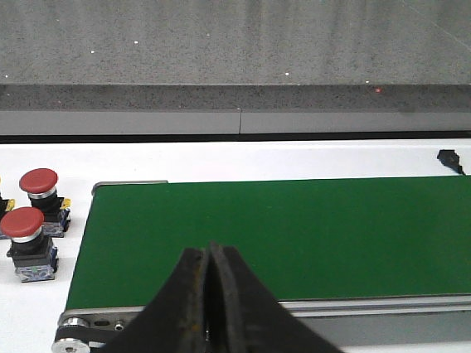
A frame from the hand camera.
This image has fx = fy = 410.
Query: narrower than 2.1 cm, the red button at [41, 180]?
Result: no
Query: the small black plug vs the red button at [41, 180], which is further away
Result: My answer is the small black plug.
